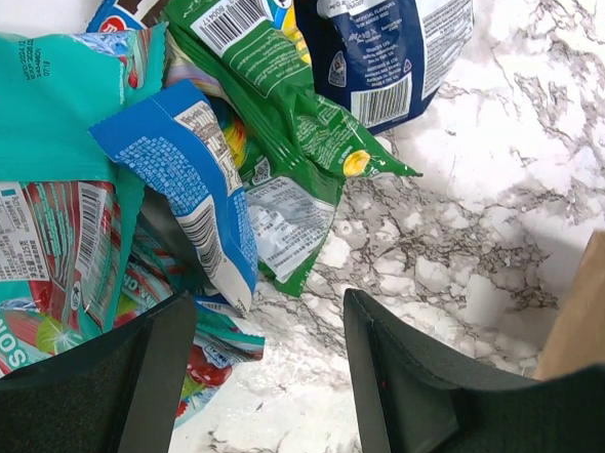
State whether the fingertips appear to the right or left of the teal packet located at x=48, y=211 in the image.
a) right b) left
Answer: a
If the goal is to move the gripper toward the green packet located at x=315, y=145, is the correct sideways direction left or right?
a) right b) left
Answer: a
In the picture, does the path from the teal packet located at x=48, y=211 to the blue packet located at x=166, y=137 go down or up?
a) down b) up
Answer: b
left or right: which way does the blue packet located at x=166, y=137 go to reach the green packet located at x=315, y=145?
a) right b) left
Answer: a
